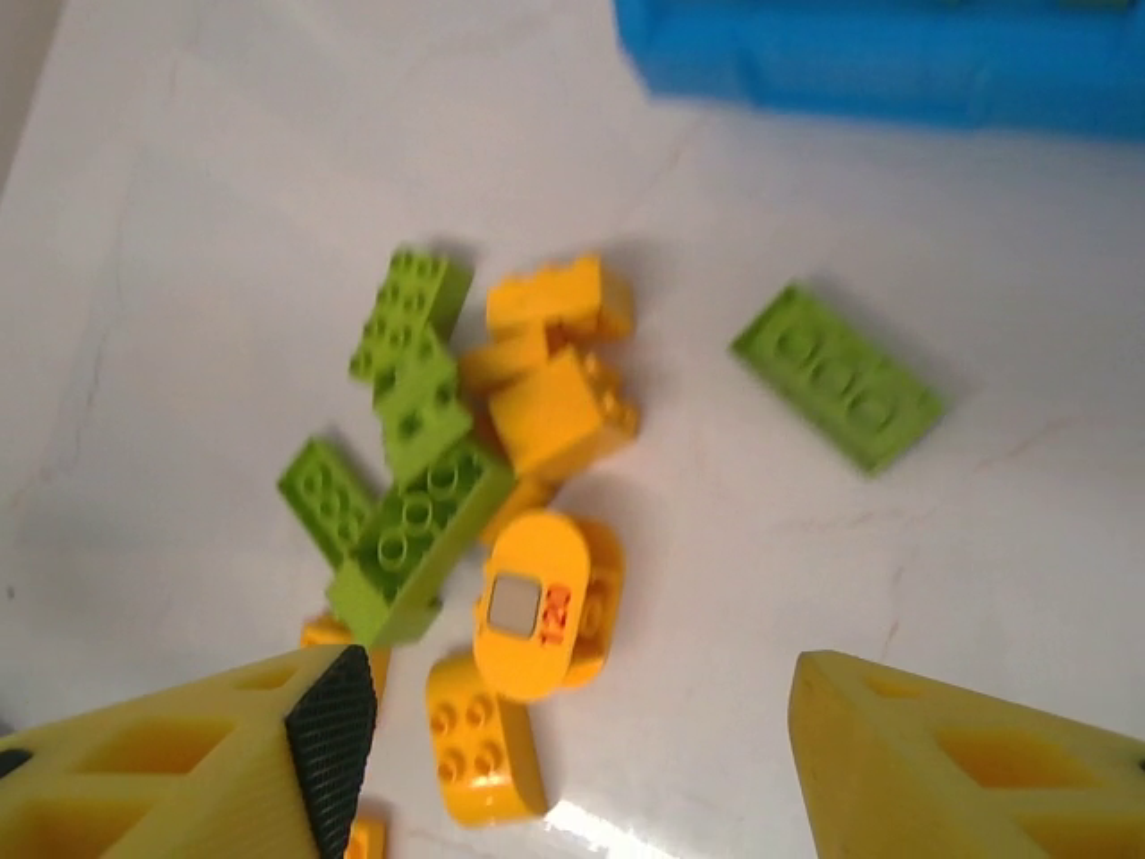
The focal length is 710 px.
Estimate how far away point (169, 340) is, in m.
0.408
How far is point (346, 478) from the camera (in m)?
0.308
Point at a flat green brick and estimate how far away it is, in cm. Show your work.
Location: (836, 376)
Opposite edges: (763, 309), (913, 443)
Span in the image = √((913 − 763)² + (443 − 309)²) = 201 px
True span ≈ 6.5 cm
Depth = focal length × true span ÷ span in the image = 710 × 6.5 ÷ 201 = 23.0 cm
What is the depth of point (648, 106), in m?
0.290
